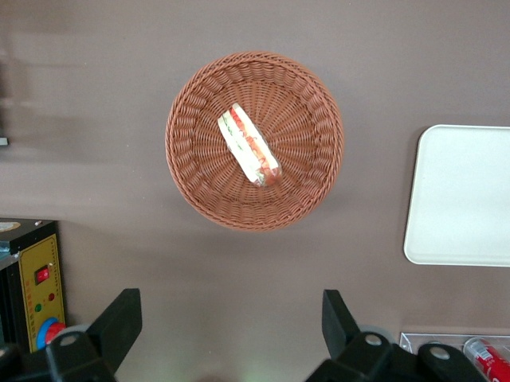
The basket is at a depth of 53.3 centimetres.
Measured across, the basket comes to 29.0 centimetres.
